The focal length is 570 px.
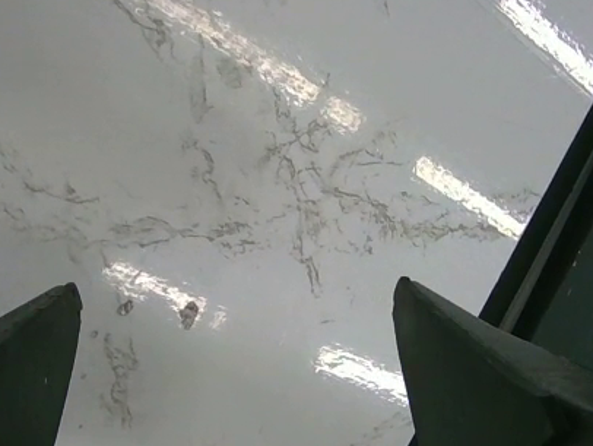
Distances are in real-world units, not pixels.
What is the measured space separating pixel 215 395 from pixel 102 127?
116 mm

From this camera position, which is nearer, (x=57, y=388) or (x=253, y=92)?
(x=57, y=388)

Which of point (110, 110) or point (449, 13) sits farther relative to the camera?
point (449, 13)

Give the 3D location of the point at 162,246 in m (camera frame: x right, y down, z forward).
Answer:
(-0.049, 0.009, 0.207)

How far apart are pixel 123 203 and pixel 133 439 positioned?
0.09m

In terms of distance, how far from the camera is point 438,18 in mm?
240

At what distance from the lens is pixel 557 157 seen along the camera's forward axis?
289mm

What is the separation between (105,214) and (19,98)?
0.05m

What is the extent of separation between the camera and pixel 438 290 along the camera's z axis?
0.27 meters

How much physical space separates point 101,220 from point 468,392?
0.449ft

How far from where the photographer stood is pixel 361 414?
26.9 centimetres

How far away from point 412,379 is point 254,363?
112 millimetres

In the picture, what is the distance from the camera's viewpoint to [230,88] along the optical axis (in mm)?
205

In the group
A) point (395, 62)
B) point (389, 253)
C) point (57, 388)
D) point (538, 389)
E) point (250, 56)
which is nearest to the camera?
point (538, 389)

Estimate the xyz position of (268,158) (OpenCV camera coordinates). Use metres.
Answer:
(-0.011, -0.024, 0.218)

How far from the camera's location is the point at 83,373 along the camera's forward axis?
0.20 m

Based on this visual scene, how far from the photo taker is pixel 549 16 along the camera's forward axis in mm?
267

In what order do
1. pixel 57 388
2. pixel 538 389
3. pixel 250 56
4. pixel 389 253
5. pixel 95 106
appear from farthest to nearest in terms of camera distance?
pixel 389 253 → pixel 250 56 → pixel 95 106 → pixel 57 388 → pixel 538 389

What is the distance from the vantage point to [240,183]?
215 mm

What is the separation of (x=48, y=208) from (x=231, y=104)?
0.242 ft

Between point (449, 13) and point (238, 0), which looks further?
point (449, 13)

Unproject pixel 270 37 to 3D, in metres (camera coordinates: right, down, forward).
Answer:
(-0.010, -0.067, 0.208)

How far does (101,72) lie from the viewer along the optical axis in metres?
0.18
